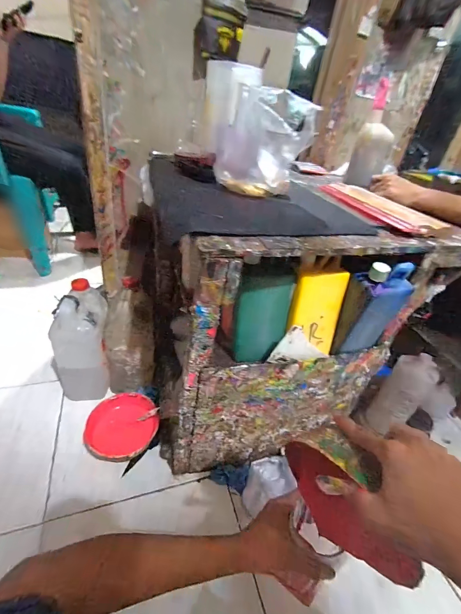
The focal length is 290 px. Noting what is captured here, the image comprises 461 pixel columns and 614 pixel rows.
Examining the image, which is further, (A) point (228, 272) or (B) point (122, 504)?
(B) point (122, 504)

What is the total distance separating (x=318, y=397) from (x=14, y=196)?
1360 millimetres

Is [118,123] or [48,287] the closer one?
[118,123]

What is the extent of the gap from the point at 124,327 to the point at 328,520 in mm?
591

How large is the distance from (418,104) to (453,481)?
4.249ft

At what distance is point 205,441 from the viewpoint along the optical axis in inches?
25.09

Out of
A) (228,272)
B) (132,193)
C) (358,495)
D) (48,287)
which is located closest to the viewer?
(358,495)

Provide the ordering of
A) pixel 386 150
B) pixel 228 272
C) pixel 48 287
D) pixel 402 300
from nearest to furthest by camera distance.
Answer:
pixel 228 272, pixel 402 300, pixel 386 150, pixel 48 287

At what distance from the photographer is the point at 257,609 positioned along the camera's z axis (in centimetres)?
54.3

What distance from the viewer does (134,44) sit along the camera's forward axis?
0.728 meters

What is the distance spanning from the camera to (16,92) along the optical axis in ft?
4.268

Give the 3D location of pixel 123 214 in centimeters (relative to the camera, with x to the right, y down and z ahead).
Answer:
(-35.5, -30.7, 97.2)

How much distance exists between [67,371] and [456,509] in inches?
31.58

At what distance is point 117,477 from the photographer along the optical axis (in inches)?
28.03

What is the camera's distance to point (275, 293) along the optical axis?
523 millimetres

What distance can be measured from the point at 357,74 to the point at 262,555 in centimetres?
127.4

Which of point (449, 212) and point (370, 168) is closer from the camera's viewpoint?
point (449, 212)

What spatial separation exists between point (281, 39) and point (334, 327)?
83.4 cm

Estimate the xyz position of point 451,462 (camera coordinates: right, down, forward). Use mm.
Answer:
(192, 135, 254)

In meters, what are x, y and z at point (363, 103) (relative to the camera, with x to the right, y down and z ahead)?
(0.460, -0.706, 1.016)

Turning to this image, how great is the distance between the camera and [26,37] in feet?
3.998

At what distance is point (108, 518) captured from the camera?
65.9 cm

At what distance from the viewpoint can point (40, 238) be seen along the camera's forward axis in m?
1.347
